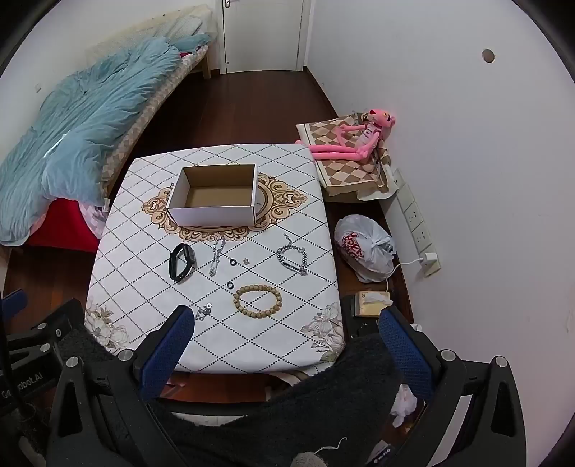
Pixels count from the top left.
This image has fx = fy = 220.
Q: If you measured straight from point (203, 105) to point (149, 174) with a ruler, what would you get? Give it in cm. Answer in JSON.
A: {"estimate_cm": 142.1}
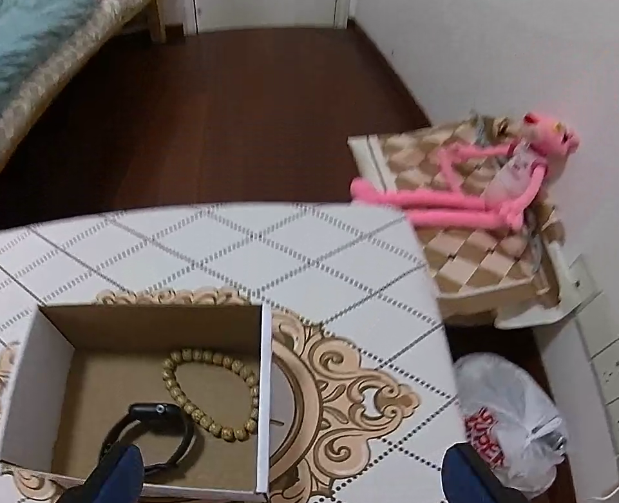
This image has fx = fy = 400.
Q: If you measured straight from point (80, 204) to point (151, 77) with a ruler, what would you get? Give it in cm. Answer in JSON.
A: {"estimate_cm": 87.6}
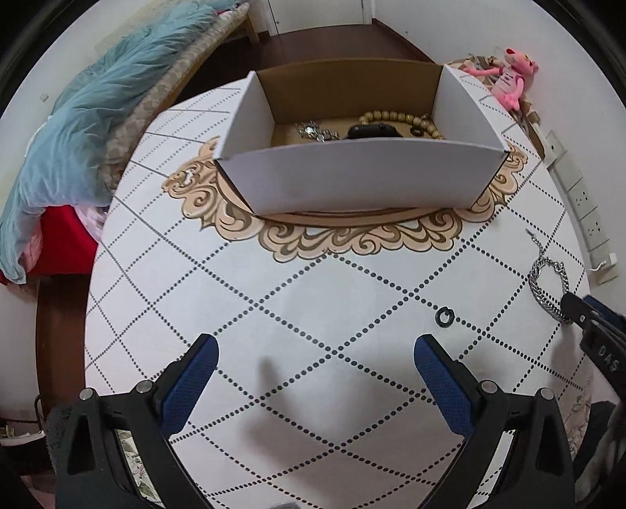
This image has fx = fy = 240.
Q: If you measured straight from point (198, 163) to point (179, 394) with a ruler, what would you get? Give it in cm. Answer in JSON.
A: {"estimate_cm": 23.8}
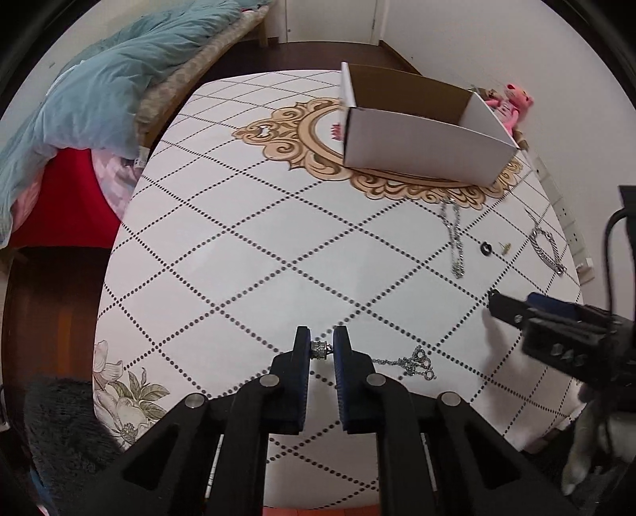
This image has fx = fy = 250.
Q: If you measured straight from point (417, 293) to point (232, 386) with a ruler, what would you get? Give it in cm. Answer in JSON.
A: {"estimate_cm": 15.3}
